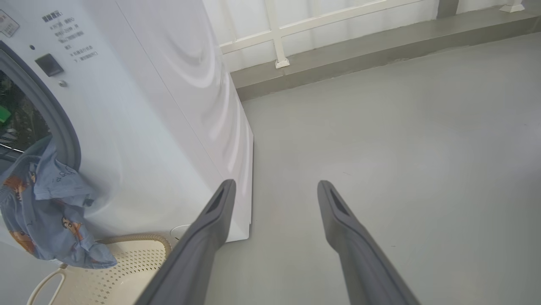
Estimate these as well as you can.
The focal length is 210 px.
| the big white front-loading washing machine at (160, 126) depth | 27 cm |
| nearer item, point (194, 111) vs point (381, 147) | point (194, 111) |
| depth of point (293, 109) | 92 cm |
